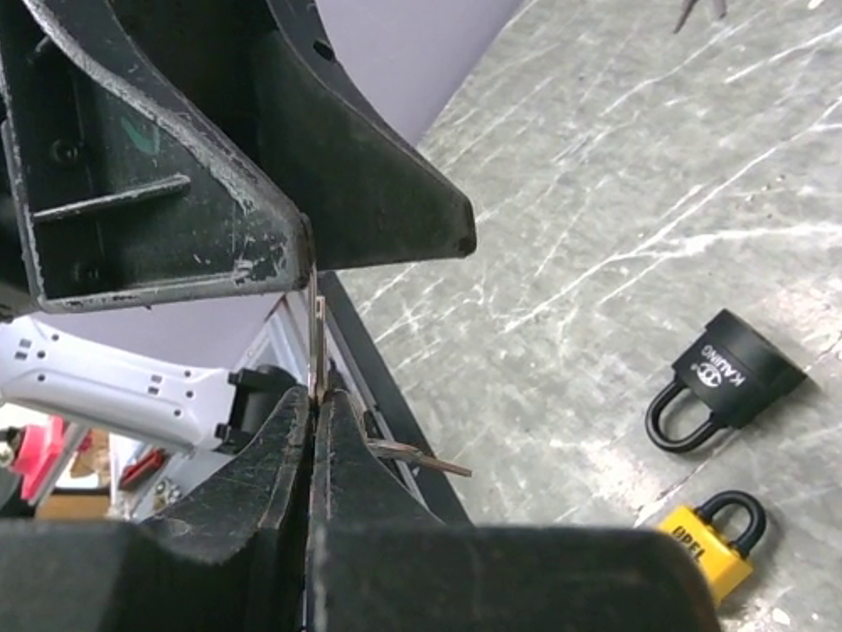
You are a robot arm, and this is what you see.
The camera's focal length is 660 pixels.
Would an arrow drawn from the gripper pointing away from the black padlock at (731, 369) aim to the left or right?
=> left
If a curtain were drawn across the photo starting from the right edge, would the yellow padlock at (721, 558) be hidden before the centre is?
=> yes
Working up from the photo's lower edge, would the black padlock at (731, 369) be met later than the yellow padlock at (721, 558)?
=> yes
